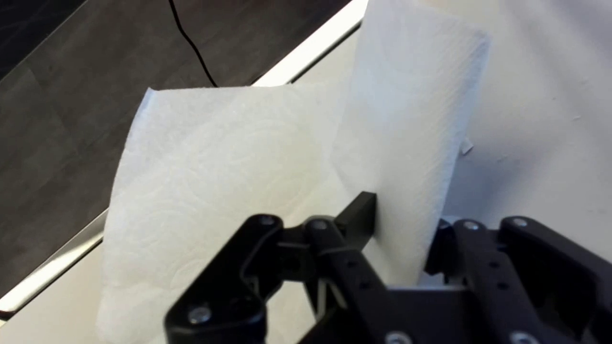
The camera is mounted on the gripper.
depth from camera for the spot at pixel (294, 33)
Answer in a sentence. The spot at pixel (294, 33) has a depth from the camera of 107.9 centimeters.
How much further from the camera does the spot at pixel (30, 245) appear to be than the spot at pixel (78, 283)? Answer in a sentence. The spot at pixel (30, 245) is farther from the camera than the spot at pixel (78, 283) by 101.6 centimeters.
When you look at this picture and think about how far things are from the camera, which would you say is nearer, the spot at pixel (178, 206) or the spot at pixel (6, 280)? Answer in a sentence. Looking at the spot at pixel (178, 206) and the spot at pixel (6, 280), the camera sits closer to the spot at pixel (178, 206).
what is distance of the spot at pixel (103, 95) to the camera
Answer in a sentence. The distance between the lens and the spot at pixel (103, 95) is 122.7 centimeters.
Check whether the distance from the camera to the spot at pixel (510, 201) exceeds 30 centimeters. (Y/N) N
